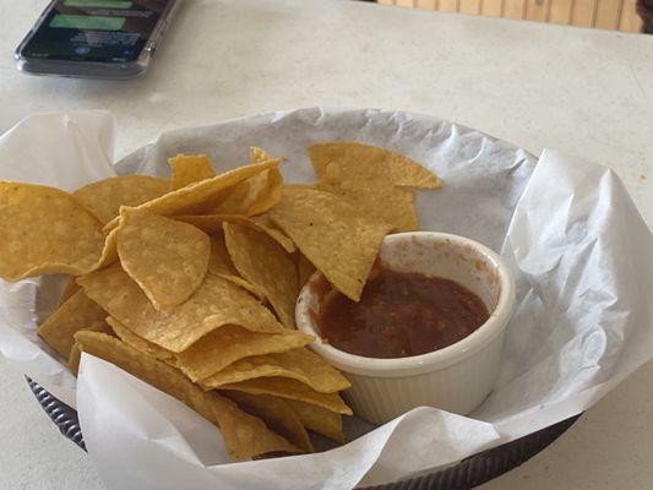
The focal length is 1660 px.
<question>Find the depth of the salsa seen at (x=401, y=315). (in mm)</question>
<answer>roughly 566 mm</answer>
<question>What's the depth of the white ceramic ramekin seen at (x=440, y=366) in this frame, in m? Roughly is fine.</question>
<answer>roughly 0.54 m</answer>
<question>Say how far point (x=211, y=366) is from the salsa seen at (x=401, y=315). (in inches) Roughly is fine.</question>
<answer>roughly 3 in</answer>
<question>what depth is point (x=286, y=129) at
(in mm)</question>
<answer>roughly 644 mm</answer>
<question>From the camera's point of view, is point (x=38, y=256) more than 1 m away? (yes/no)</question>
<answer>no</answer>
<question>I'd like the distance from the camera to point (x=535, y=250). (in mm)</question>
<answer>roughly 586 mm</answer>
